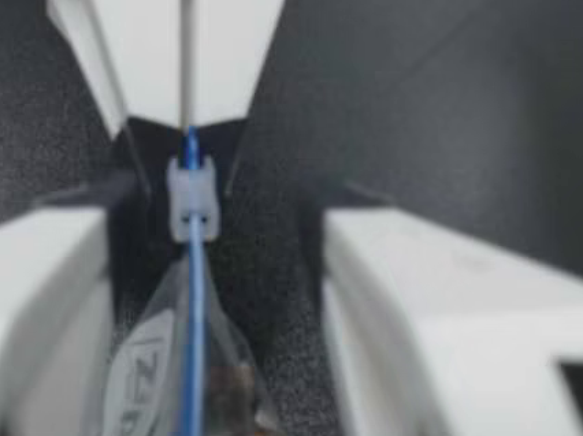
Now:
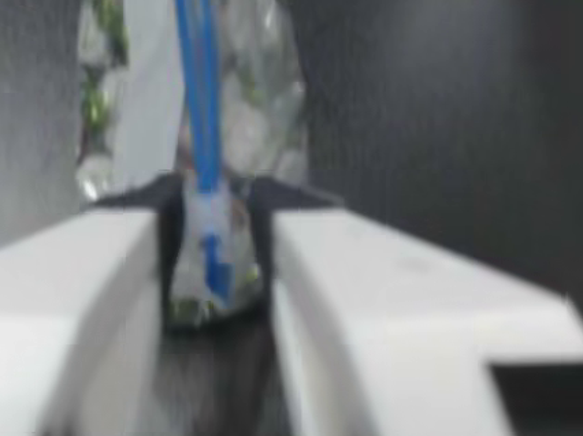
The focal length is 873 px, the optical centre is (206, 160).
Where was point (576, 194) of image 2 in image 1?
out of view
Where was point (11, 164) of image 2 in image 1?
out of view
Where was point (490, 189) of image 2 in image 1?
out of view
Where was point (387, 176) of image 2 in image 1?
out of view
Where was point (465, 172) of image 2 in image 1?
out of view
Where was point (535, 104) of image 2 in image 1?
out of view
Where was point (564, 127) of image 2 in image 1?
out of view
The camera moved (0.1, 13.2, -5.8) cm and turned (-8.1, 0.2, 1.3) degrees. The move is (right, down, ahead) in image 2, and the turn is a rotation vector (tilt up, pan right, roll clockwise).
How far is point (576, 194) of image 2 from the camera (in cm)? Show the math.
Match in image 1: out of view, so can't triangulate
Estimated depth: about 34.3 cm
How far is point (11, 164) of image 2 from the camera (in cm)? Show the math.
Match in image 1: out of view, so can't triangulate
Estimated depth: about 32.7 cm
